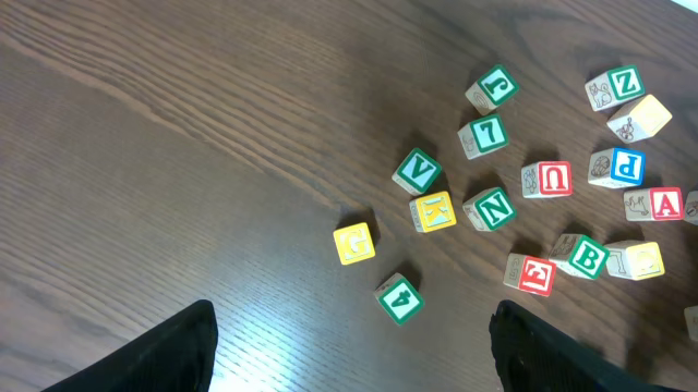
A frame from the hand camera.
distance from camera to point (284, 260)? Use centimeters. 32.9 centimeters.
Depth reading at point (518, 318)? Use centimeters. 8.2 centimeters.
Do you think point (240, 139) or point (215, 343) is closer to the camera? Point (215, 343).
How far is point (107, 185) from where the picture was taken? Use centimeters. 32.9 centimeters.
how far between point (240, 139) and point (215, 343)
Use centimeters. 26.7 centimeters.
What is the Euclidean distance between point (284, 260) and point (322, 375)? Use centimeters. 11.0 centimeters.
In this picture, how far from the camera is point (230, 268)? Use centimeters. 32.7 centimeters.
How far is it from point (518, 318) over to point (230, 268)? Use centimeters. 29.0 centimeters.
